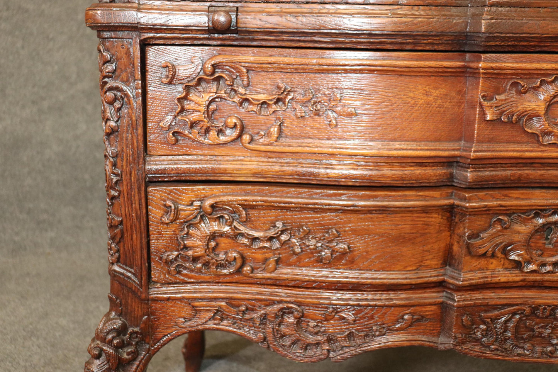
How long is the carved leaf sprig near column 236, row 232 at its longest point? A rough figure will do. 24 cm.
Longest visible extent of the carved corner pilaster near column 111, row 127? A rough figure will do. 31 cm.
Give me the depth of the carved corner pilaster near column 111, row 127. A rough figure will do. 114 cm.
Need to know how long the rocaille carving near column 294, row 328 is before moving on. A rough figure will do. 32 cm.
